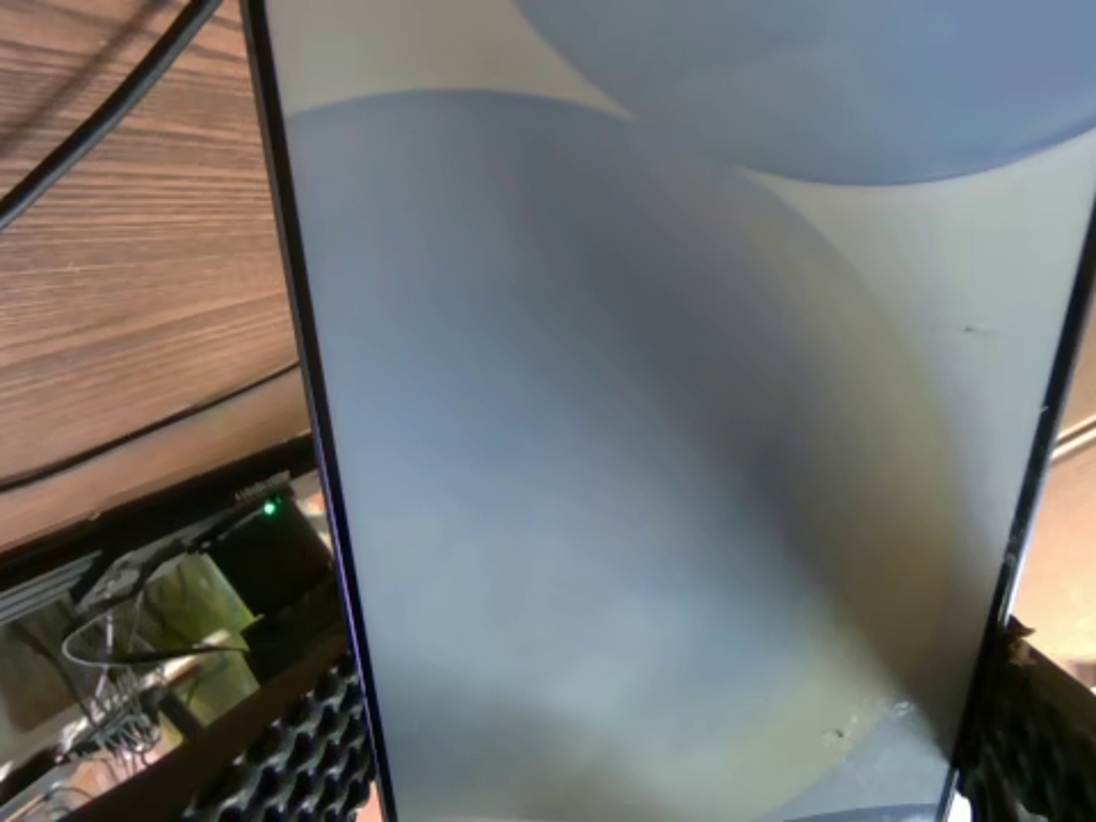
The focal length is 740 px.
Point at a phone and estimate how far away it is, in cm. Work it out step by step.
Pixel: (695, 231)
Edge pixels: (313, 411), (1058, 411)
Apparent size = 1058 - 313 = 745 px
True size ~ 7.4 cm
Depth = focal length * true size / apparent size = 740 * 7.4 / 745 = 7.4 cm
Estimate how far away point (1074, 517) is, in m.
0.820
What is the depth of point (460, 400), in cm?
7.5
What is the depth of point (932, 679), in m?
0.086
